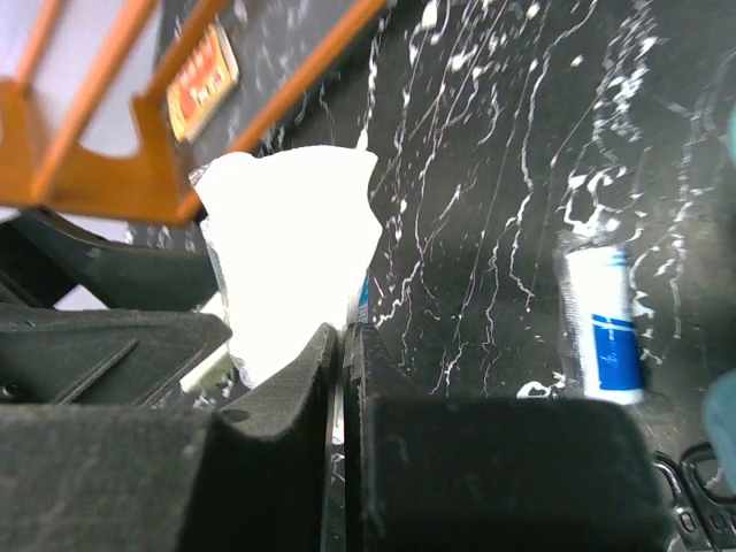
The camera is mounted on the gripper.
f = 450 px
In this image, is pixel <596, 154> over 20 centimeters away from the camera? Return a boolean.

true

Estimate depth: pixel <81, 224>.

58.5 centimeters

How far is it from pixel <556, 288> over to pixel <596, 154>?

8.2 centimeters

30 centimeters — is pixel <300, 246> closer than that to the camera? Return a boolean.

true

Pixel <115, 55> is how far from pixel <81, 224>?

36.0 centimeters

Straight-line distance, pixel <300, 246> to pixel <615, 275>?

17.2 centimeters

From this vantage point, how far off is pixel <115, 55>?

30.0 centimeters

